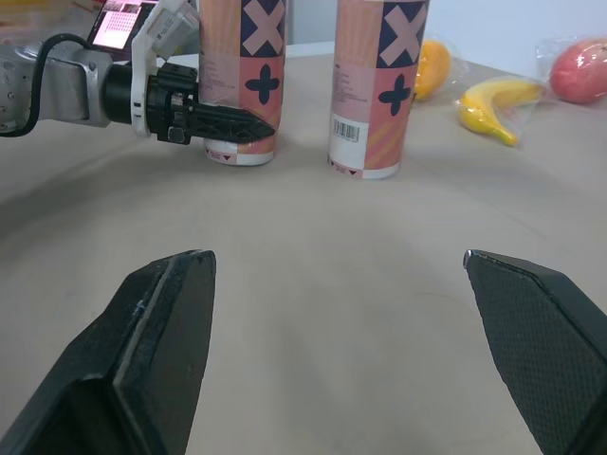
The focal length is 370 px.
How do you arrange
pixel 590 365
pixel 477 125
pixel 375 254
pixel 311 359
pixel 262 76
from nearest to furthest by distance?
pixel 590 365
pixel 311 359
pixel 375 254
pixel 262 76
pixel 477 125

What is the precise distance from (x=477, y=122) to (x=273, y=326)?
0.33 metres

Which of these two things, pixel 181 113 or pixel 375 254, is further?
pixel 181 113

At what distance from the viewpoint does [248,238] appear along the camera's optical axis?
25.0cm

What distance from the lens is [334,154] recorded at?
0.33 metres

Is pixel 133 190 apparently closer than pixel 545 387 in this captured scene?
No

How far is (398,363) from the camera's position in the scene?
0.572 feet

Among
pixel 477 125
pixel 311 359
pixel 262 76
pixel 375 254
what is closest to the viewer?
pixel 311 359

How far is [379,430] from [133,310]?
12.2 centimetres

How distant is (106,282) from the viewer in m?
0.21

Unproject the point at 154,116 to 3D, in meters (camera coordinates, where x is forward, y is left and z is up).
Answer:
(0.302, 0.122, 0.092)

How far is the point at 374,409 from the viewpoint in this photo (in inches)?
6.18

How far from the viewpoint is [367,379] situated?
6.61 inches

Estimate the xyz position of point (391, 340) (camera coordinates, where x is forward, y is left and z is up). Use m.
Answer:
(0.185, -0.042, -0.054)

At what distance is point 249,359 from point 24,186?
24.8 centimetres

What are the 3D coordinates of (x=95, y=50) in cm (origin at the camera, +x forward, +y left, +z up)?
(30.4, 17.1, 14.6)

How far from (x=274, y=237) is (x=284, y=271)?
0.112 feet

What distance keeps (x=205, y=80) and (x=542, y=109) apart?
16.76 inches

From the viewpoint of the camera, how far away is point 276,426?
0.494ft

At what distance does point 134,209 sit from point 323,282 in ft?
0.50

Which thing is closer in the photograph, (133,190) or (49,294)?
(49,294)

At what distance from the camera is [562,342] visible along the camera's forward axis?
0.07 meters

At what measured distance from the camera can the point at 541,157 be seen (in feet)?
1.20
